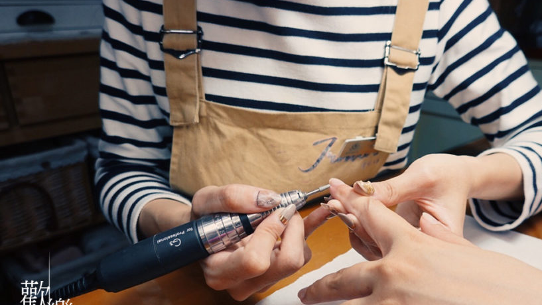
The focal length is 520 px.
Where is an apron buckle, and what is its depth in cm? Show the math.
Pixel: (181, 32)
Endpoints: (158, 42), (202, 42)
Apparent span = 202 - 158 = 44 px
Physical span: about 3.6 cm
Depth = focal length * physical span / apparent span = 520 * 3.6 / 44 = 42.5 cm
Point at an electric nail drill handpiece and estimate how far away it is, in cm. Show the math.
Pixel: (182, 246)
Endpoints: (56, 297), (327, 187)
Apparent span = sqrt((327 - 56)^2 + (297 - 187)^2) = 292 px
Physical span: about 18.5 cm
Depth = focal length * physical span / apparent span = 520 * 18.5 / 292 = 32.9 cm
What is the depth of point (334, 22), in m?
0.47
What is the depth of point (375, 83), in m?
0.49
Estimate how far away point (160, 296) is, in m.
0.36
